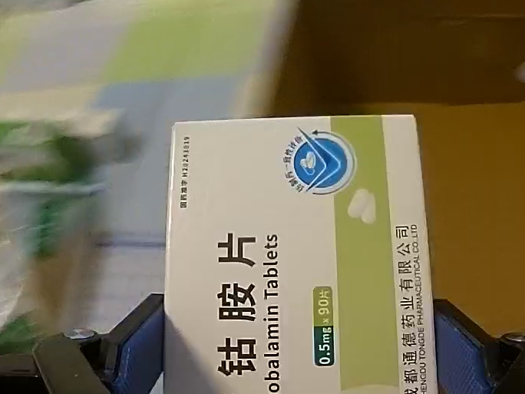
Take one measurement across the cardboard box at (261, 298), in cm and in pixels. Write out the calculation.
Physical size ≈ 5.8 cm
Endpoints: (165, 298), (430, 298)
Size in the image = 430 - 165 = 265 px
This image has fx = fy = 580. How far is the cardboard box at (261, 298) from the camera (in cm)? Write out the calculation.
Distance from the camera = focal length × physical size / size in the image = 580 × 5.8 / 265 = 12.7 cm
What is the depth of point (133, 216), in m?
0.439
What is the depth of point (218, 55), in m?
0.538
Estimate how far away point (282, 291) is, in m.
0.123
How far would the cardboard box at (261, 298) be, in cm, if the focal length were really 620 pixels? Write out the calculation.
Distance from the camera = focal length × physical size / size in the image = 620 × 5.8 / 265 = 13.6 cm
